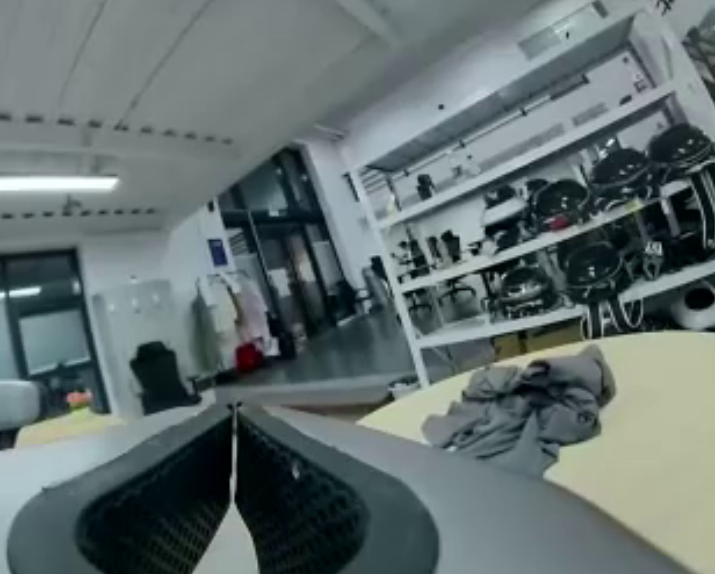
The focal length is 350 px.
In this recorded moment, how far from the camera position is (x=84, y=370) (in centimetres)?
330.7

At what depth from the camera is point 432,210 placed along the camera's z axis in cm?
231.5

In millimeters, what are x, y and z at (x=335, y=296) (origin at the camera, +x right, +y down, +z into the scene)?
(-427, 190, 7143)

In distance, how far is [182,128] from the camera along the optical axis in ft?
8.466

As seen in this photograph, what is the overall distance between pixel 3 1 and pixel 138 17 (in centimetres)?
74.9

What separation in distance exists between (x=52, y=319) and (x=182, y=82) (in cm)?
326.3

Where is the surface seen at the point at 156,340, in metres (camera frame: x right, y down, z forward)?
(-2.221, 0.681, 3.521)

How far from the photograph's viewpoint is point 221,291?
4738 mm

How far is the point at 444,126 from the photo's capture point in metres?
2.078

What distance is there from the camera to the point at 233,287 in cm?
489.9

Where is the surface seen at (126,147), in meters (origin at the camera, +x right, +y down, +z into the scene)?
(-1.795, -1.120, 2.211)

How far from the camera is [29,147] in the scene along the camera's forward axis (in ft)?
5.027

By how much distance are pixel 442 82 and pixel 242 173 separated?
559.6 cm

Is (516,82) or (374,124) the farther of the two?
(374,124)

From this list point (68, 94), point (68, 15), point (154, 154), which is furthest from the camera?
point (154, 154)

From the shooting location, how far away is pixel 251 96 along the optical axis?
2.614 m

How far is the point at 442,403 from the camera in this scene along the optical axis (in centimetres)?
100.5

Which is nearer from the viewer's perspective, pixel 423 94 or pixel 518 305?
pixel 518 305

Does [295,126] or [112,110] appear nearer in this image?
[112,110]

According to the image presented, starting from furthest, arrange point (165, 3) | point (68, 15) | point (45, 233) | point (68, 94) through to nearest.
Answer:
point (45, 233), point (68, 94), point (165, 3), point (68, 15)

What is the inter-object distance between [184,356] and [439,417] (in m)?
3.855

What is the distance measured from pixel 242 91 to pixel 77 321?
338.5 cm

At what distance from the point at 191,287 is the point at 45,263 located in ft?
6.731
